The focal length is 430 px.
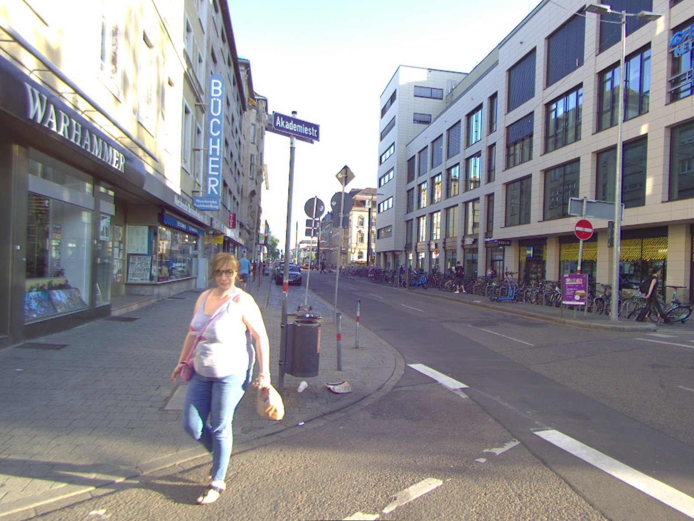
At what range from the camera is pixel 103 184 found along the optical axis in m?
10.2

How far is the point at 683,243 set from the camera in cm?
2002

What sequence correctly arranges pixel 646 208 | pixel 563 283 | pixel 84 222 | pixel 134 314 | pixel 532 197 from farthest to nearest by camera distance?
1. pixel 532 197
2. pixel 646 208
3. pixel 563 283
4. pixel 134 314
5. pixel 84 222

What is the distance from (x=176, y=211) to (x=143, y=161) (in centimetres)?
371

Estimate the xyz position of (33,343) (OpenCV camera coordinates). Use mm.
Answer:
(-4618, 1177, 6358)

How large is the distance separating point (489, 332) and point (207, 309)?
26.6 ft

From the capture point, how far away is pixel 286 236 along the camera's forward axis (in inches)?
198

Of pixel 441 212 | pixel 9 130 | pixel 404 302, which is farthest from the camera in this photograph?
pixel 441 212

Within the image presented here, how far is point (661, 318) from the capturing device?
11914 millimetres

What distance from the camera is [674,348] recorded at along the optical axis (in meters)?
8.40

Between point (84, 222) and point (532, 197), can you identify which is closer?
point (84, 222)

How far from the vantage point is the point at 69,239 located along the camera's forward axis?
883 cm

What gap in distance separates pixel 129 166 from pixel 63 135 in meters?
3.22

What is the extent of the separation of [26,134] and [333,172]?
6.58 meters

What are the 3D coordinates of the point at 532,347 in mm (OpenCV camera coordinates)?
(3580, 1608, 8158)

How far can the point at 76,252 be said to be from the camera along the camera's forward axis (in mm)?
8829

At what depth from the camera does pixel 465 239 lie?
140ft

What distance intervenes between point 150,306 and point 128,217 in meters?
3.21

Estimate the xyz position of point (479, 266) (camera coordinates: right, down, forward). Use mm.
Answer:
(12415, 585, 39919)

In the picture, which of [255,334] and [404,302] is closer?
[255,334]

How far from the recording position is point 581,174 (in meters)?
24.9

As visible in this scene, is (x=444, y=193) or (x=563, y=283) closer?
(x=563, y=283)

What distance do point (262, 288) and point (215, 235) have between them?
6721 millimetres
